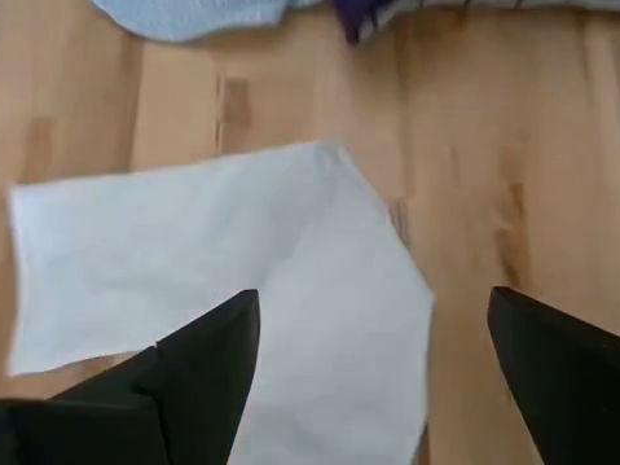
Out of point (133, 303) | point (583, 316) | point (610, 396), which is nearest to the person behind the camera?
point (610, 396)

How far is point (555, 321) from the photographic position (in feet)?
0.259

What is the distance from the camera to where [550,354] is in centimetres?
7.7

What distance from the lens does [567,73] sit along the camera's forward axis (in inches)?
7.03

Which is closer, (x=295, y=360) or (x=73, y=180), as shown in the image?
(x=295, y=360)

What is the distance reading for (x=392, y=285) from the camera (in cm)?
16.2

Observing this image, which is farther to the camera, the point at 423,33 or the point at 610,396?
the point at 423,33

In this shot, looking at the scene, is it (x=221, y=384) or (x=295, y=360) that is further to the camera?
(x=295, y=360)

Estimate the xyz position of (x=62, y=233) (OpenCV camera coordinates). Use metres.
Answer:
(-0.115, 0.001, 0.204)

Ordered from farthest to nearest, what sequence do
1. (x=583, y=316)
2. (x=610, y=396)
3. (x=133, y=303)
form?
1. (x=133, y=303)
2. (x=583, y=316)
3. (x=610, y=396)

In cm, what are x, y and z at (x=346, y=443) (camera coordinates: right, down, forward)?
(1.3, 7.6, 14.9)

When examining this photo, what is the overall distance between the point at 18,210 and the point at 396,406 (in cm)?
19.9

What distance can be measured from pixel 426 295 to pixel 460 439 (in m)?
0.055

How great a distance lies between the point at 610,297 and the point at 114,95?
24.7 centimetres

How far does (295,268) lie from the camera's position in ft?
0.561

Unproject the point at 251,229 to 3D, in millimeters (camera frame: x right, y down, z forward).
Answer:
(-24, -1, 181)

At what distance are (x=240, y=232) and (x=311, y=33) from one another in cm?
10.8

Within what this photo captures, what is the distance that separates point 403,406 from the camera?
0.150 metres

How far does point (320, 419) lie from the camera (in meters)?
0.153

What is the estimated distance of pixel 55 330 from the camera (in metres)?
0.193

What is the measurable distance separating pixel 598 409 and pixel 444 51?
17.3 centimetres

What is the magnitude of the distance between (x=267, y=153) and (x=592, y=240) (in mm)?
142

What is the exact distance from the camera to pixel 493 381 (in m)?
0.155
